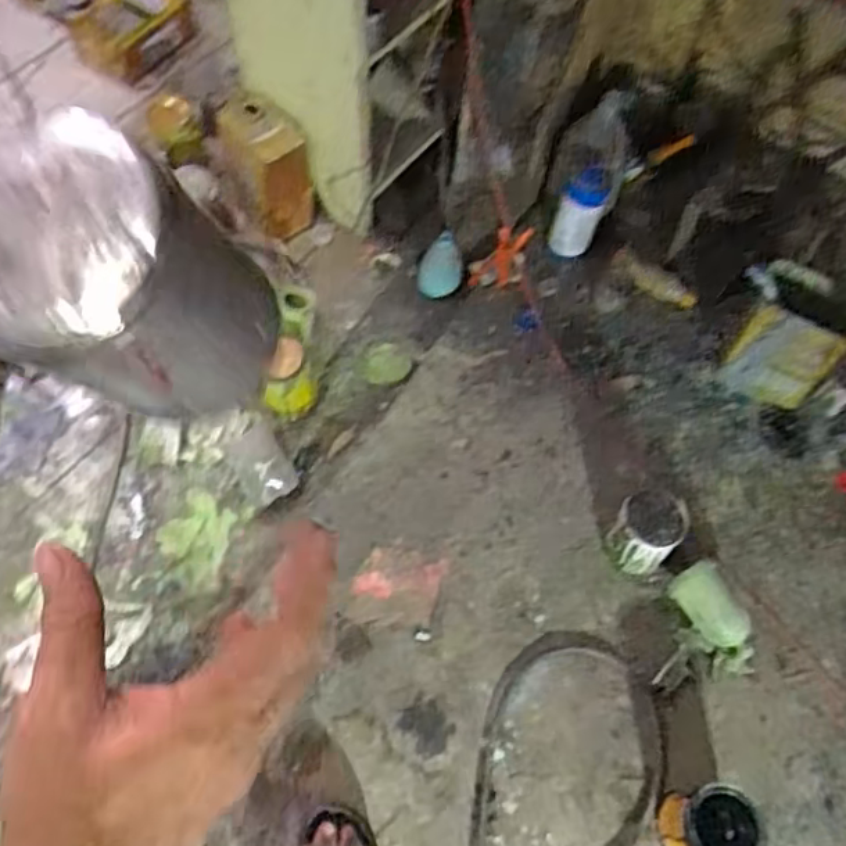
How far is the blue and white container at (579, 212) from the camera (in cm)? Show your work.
Edge pixels: (594, 166), (565, 258)
Physical span: about 19.7 cm
Span in the image = sqrt((594 - 565)^2 + (258 - 166)^2) = 96 px
Focal length: about 820 px
Depth = focal length * physical span / span in the image = 820 * 19.7 / 96 = 168.3 cm
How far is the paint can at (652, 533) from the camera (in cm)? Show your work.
Edge pixels: (646, 490), (646, 576)
Physical span: about 14.1 cm
Span in the image = 576 - 490 = 86 px
Depth = focal length * physical span / span in the image = 820 * 14.1 / 86 = 134.4 cm
